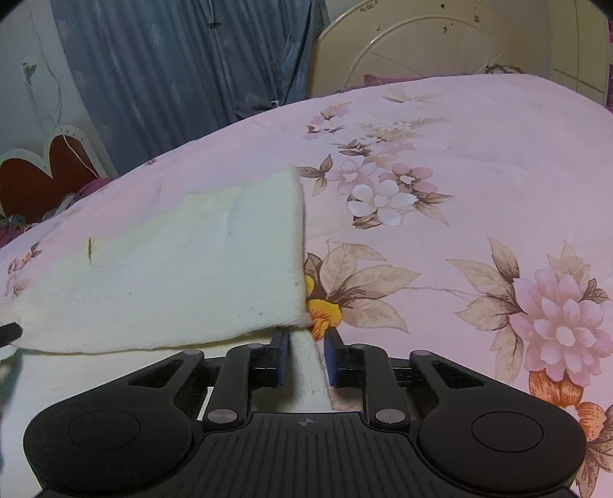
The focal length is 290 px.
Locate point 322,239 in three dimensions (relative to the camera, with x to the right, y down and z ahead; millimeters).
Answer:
(12, -18, 209)

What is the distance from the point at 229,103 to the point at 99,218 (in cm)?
118.2

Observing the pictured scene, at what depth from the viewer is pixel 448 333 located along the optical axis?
5.46 inches

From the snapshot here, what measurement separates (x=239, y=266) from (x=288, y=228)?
46mm

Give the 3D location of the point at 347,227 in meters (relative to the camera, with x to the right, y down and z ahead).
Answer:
(0.031, -0.028, 0.214)

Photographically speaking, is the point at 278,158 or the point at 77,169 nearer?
the point at 278,158

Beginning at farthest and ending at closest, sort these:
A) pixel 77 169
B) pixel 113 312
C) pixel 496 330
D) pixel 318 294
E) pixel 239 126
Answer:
pixel 77 169
pixel 239 126
pixel 113 312
pixel 318 294
pixel 496 330

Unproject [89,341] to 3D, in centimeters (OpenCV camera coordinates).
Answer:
(-18.1, 6.4, 18.2)

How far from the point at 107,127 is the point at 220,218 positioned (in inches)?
60.22

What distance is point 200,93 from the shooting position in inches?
46.51

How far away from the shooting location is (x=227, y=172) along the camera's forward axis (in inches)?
12.71

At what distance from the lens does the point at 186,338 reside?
0.166 meters

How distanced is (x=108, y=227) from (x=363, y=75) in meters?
1.483

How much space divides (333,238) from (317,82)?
1417 mm

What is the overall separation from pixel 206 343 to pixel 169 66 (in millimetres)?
1486

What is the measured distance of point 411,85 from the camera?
17.11 inches

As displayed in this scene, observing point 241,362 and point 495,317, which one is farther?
point 495,317

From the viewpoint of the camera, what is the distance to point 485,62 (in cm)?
122.9

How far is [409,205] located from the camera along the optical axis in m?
0.216

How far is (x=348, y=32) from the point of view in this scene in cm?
110.5

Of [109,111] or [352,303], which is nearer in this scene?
[352,303]

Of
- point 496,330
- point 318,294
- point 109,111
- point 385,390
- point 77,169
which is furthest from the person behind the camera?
point 77,169

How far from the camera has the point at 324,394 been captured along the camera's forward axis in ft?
0.422
